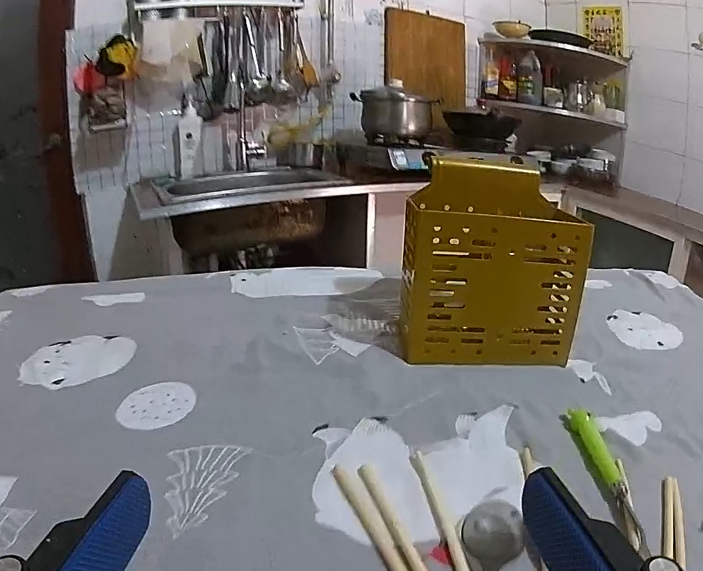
the green-handled fork at column 598, row 450 camera distance (metres) = 0.256
pixel column 630, row 379 depth estimate (metres) = 0.350
pixel column 602, row 491 observed depth (metres) = 0.232
measured depth of the yellow perforated utensil holder at column 495, row 292 (metres) = 0.355
pixel column 433, row 273 or pixel column 361, row 180 in front = pixel column 433, row 273
